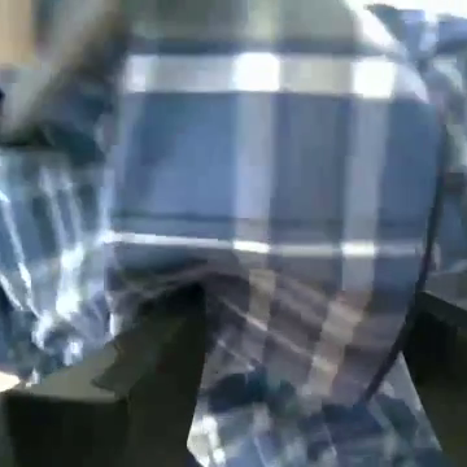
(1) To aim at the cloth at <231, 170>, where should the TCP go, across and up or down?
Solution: Adjust 1.7 cm left and 3.9 cm up.
